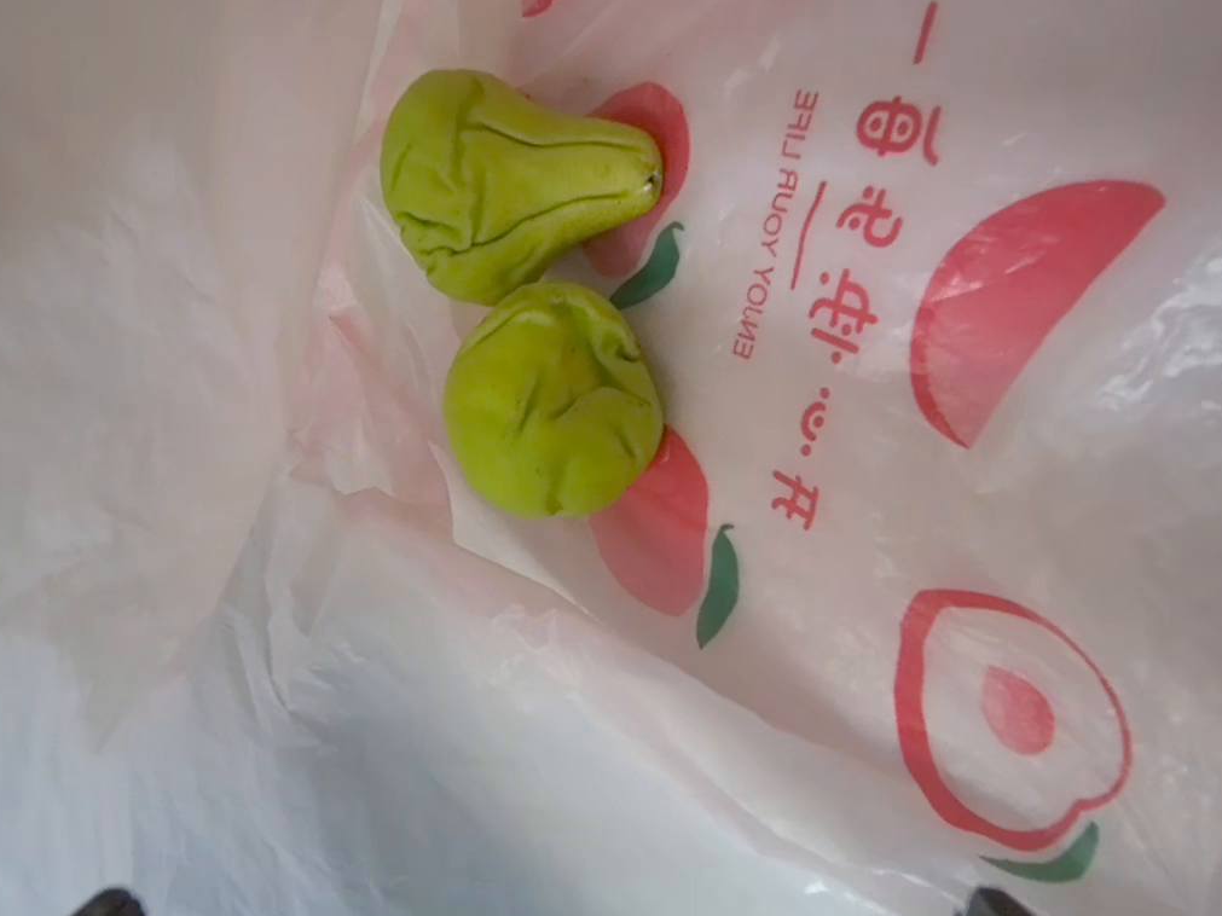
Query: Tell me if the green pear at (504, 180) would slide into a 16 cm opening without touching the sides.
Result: yes
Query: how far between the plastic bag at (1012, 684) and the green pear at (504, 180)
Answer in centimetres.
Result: roughly 17.5 cm
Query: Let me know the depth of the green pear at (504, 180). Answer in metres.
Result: roughly 0.230 m
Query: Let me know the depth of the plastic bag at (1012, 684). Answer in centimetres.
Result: roughly 18.4 cm
